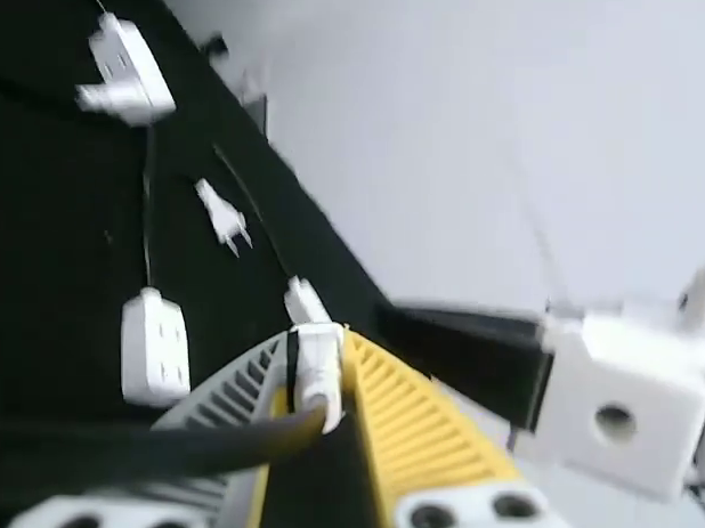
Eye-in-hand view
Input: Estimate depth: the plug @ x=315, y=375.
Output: Estimated at 4.3 inches.
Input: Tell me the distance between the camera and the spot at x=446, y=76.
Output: I'd say 44.4 inches.
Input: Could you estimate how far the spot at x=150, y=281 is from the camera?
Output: I'd estimate 11.8 inches.
